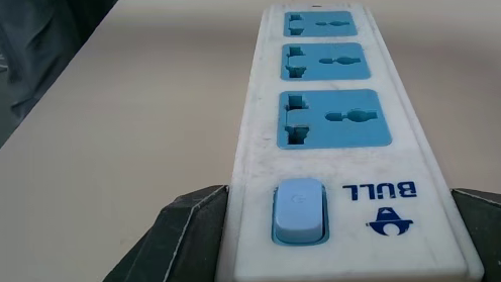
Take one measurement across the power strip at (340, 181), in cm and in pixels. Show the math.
True span ≈ 5.6 cm
Edges: (225, 223), (430, 150)
Span in pixels = sqrt((430 - 225)^2 + (223 - 150)^2) = 218 px
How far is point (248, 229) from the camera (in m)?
0.086
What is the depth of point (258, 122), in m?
0.119
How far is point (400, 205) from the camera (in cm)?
8.9
